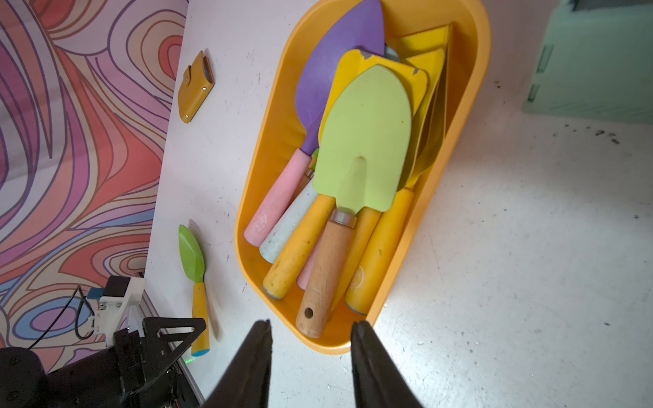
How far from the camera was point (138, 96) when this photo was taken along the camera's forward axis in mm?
514

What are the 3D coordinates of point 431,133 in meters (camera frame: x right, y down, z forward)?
(0.074, -0.047, 0.168)

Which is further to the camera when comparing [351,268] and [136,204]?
[136,204]

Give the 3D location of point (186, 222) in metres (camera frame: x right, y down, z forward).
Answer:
(-0.283, 0.034, 0.452)

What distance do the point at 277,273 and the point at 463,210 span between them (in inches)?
6.41

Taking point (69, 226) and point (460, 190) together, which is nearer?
point (460, 190)

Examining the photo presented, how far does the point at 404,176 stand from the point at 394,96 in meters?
0.052

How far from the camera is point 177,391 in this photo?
41.4cm

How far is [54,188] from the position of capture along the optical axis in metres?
0.452

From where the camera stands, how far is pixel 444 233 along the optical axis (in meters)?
0.193

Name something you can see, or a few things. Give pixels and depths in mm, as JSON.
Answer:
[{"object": "wooden handle", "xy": [324, 276], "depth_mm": 174}]

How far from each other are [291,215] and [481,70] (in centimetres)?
16.8

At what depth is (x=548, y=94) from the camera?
0.459ft

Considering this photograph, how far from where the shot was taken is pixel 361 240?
0.640 ft

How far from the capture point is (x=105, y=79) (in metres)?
0.464

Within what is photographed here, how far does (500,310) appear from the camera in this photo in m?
0.171

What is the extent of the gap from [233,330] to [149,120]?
51.1 cm

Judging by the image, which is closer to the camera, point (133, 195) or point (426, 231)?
point (426, 231)
